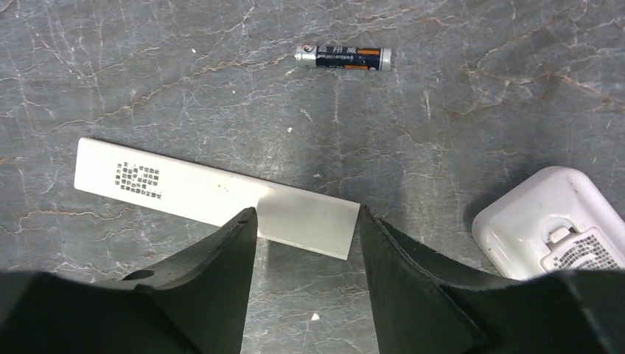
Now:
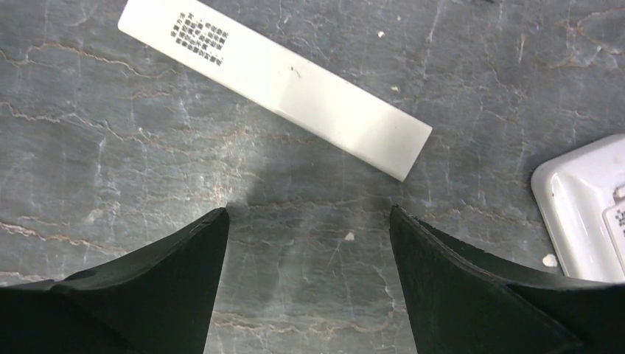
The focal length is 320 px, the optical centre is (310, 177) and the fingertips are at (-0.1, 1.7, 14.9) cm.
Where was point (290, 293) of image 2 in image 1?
out of view
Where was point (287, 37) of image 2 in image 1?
[210, 155]
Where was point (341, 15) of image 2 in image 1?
[250, 123]
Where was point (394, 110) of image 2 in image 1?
[321, 198]
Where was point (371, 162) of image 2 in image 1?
[312, 250]
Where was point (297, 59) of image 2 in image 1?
[221, 177]
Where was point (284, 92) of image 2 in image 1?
[219, 208]
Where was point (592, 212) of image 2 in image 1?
[532, 262]
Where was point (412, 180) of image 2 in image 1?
[357, 254]
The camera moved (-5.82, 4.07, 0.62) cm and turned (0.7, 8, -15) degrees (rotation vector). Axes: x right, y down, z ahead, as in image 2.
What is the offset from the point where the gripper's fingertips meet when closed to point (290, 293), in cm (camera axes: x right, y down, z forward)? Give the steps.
Match in image 1: out of view, so can't triangulate
Depth by eye ≈ 15.8 cm
Right of the camera = (x - centre x) × depth / focal length = (290 - 310) × 15.8 / 320 = -1.0 cm
Down from the camera = (y - centre y) × depth / focal length = (293 - 177) × 15.8 / 320 = 5.7 cm
Offset = (right, down, depth) - fingertips = (-1.0, 5.7, 15.8) - (-0.1, 1.7, 14.9) = (-0.9, 4.0, 0.9) cm
Would closing now pinch that exact spot? no
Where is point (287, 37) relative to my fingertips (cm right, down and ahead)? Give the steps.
Match in image 1: (210, 155)
Lens distortion: small
Without the rotation = (210, 155) rotated by (-0.7, -8, 15) degrees = (168, 125)
Disparity in x = 168 - 287 = -119 px
Pixels from centre = 168 - 310 = -142 px
Depth = (focal length × move right - pixels from centre × move ahead) / disparity = (320 × (-5.82) - (-142) × 0.62) / (-119) = (-1862.4 - (-88.04)) / (-119) = -1774.36 / (-119) = 14.9 cm
Right of the camera = (x - centre x) × depth / focal length = (287 - 310) × 14.9 / 320 = -1.1 cm
Down from the camera = (y - centre y) × depth / focal length = (37 - 177) × 14.9 / 320 = -6.5 cm
Offset = (right, down, depth) - fingertips = (-1.1, -6.5, 14.9) - (-0.1, 1.7, 14.9) = (-1.0, -8.2, 0.0) cm
Would closing now pinch that exact spot? no
